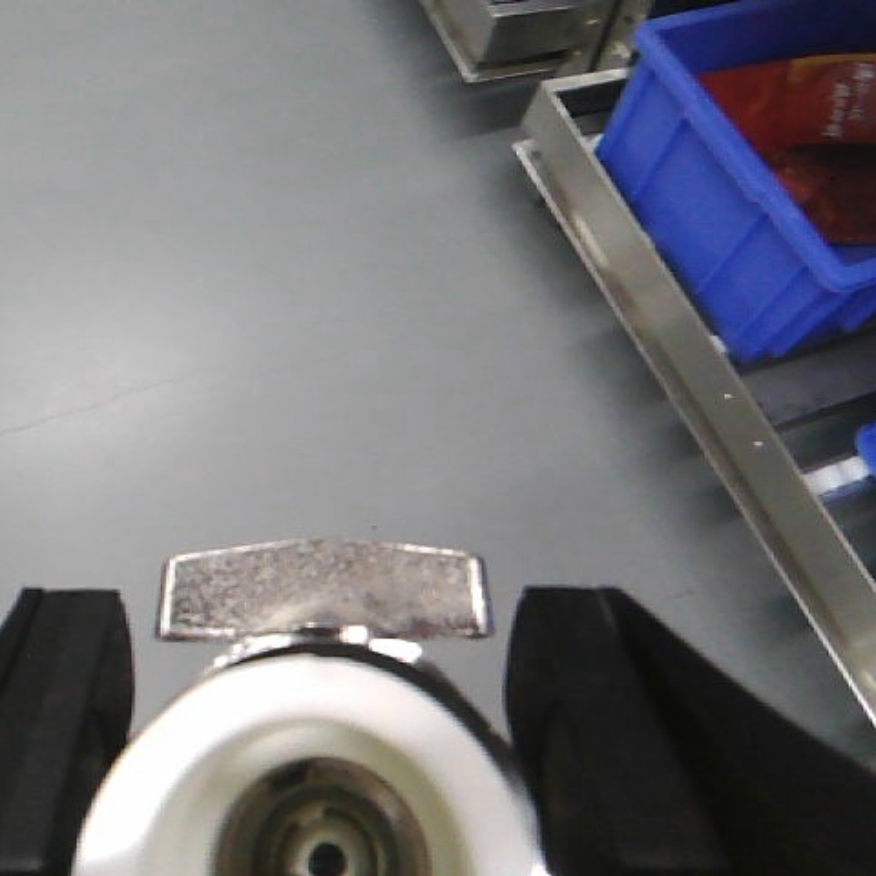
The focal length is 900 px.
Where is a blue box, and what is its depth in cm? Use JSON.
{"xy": [758, 174], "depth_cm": 112.7}
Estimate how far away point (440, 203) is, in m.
1.52
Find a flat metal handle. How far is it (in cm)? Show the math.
Pixel: (323, 588)
Endpoints: (161, 591), (485, 588)
Apparent span = sqrt((485 - 161)**2 + (591 - 588)**2) = 324 px
Actual span ~ 5.2 cm
Depth = focal length * actual span / apparent span = 900 * 5.2 / 324 = 14.4 cm
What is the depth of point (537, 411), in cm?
135.6
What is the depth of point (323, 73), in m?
1.62
